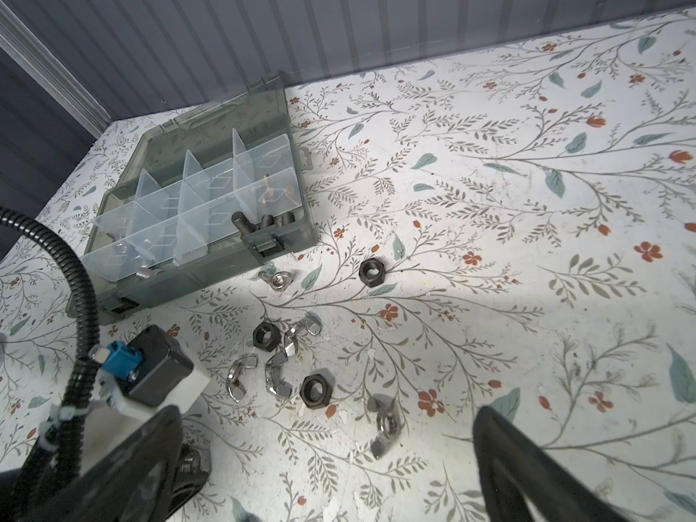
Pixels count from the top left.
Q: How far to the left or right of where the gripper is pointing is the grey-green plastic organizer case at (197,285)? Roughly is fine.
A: 16 centimetres left.
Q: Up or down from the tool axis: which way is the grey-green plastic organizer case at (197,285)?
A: Down.
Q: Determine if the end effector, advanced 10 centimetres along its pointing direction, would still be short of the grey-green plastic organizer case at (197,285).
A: yes
